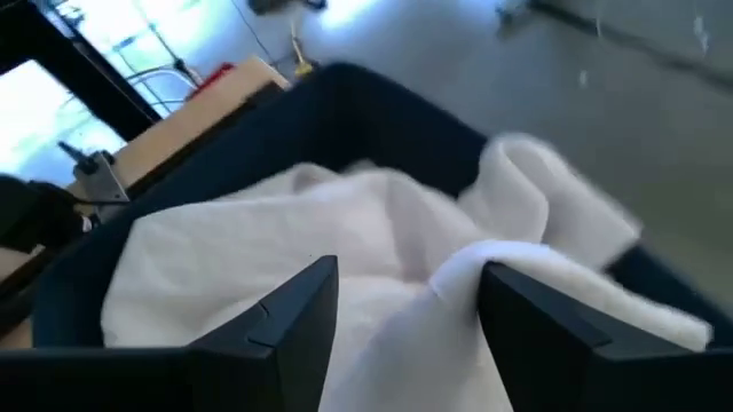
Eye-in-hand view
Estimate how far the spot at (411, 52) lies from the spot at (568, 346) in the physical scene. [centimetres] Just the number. 190.7
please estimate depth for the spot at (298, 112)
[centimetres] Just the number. 31.6
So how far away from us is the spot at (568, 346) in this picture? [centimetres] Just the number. 6.3
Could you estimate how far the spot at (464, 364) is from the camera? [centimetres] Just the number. 11.7
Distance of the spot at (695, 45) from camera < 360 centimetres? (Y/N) Y
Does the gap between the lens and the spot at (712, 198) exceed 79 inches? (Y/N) N
